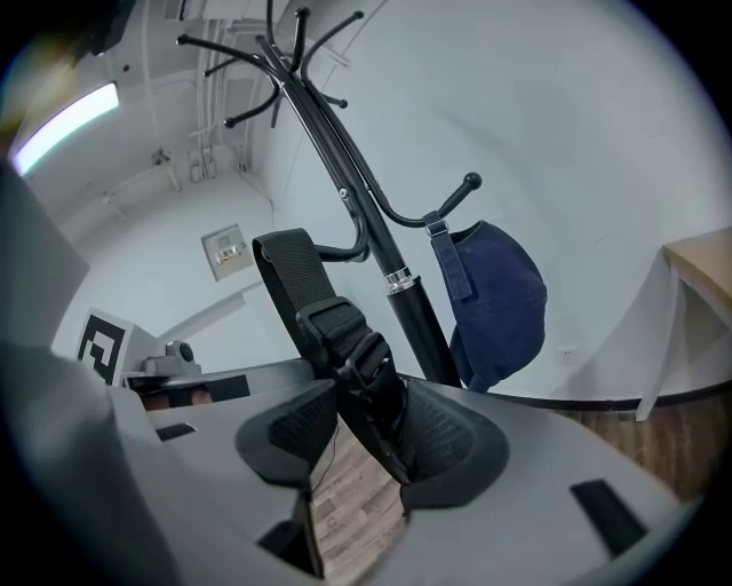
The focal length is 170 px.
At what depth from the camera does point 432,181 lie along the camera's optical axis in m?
0.633

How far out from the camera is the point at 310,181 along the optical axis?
1.247 metres

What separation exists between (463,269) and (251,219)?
2.592m

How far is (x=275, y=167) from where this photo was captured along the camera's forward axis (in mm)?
1570

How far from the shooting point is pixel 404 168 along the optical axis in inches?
27.12

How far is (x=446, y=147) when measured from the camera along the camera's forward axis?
20.55 inches

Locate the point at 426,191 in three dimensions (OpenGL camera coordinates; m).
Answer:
(0.253, 0.444, -0.676)

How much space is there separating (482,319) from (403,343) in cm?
123.5

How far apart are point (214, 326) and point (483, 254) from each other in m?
2.414

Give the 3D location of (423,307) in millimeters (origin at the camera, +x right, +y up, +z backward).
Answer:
(69, -18, -211)

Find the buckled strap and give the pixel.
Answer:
(344,333)

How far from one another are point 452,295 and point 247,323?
2.258 meters

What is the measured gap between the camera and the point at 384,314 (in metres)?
1.308

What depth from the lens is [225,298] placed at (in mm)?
1692

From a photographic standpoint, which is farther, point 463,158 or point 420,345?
point 463,158

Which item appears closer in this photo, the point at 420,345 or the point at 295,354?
the point at 420,345

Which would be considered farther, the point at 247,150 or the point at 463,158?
the point at 247,150

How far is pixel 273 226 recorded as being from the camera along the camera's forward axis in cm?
206.7
